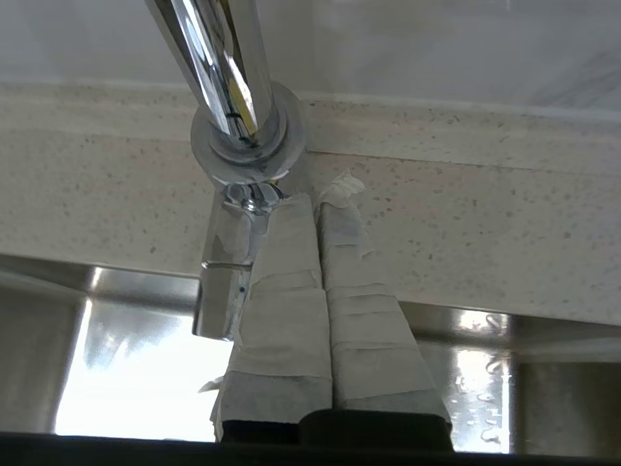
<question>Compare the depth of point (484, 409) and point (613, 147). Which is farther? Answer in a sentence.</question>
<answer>Point (484, 409) is further away.</answer>
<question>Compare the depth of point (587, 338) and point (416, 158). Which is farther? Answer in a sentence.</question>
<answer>Point (587, 338) is further away.</answer>
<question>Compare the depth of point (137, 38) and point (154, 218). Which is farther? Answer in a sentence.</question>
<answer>Point (154, 218) is further away.</answer>
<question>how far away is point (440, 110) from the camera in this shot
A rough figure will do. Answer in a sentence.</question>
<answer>It's roughly 237 mm from the lens.</answer>
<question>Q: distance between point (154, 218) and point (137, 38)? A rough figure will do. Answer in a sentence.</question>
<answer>I'd say 111 mm.</answer>
